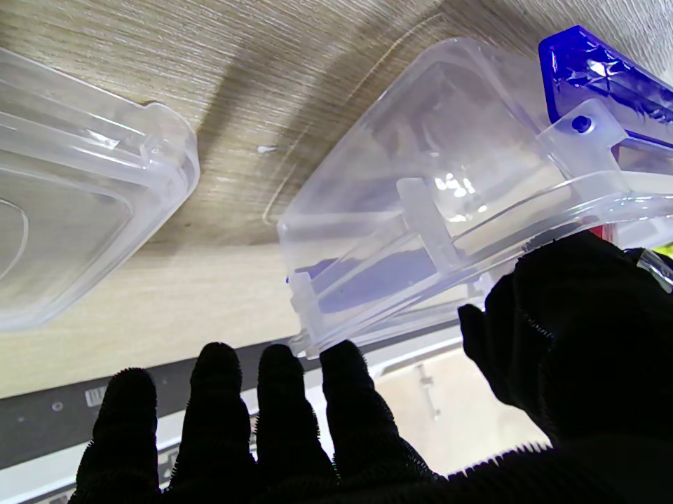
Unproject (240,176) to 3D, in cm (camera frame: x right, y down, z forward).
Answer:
(-3.8, -2.9, 14.7)

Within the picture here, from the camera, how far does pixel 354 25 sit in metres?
0.103

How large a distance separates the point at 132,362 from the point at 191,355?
2.85 inches

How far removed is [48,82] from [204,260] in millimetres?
130

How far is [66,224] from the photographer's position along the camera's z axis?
0.134m

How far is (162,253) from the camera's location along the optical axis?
18.3 centimetres

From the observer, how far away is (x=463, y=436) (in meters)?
0.732

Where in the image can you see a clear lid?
(16, 189)

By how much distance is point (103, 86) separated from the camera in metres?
0.092

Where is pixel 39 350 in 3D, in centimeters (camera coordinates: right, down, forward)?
(-20.4, 6.8, 24.8)

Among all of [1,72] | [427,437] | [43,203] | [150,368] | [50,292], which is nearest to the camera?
[1,72]

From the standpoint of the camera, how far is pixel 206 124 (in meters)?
0.116

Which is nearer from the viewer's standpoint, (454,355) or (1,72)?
(1,72)

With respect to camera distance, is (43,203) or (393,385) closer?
(43,203)

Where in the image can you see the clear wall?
(435, 196)

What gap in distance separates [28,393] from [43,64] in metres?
0.393

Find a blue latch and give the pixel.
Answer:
(610, 77)

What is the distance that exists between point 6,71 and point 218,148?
0.194 feet

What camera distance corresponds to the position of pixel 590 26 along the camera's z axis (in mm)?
140

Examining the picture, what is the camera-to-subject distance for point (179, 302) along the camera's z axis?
0.257 metres
